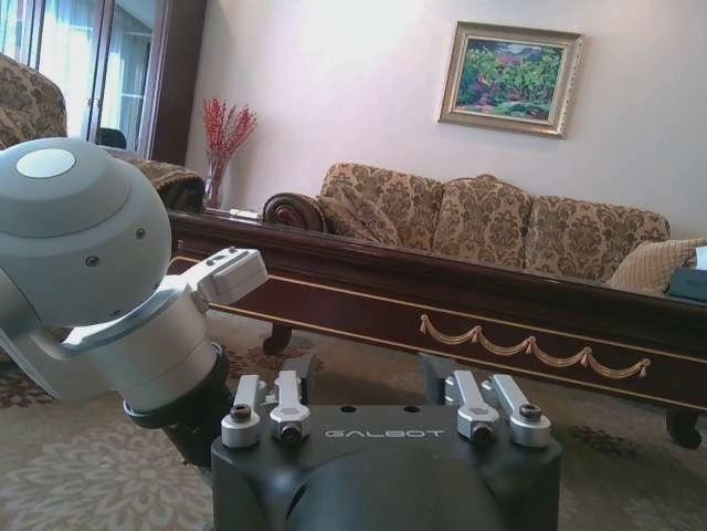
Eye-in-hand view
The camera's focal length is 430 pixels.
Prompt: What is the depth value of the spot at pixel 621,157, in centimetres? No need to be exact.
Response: 269 centimetres

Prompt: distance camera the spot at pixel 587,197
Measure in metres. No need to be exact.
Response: 2.74 metres

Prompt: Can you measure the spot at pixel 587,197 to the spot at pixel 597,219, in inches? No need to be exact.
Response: 14 inches

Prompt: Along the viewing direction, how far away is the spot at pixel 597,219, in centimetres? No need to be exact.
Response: 244 centimetres

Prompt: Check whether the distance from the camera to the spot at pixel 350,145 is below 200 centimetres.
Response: No

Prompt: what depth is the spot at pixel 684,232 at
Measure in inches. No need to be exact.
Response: 104 inches

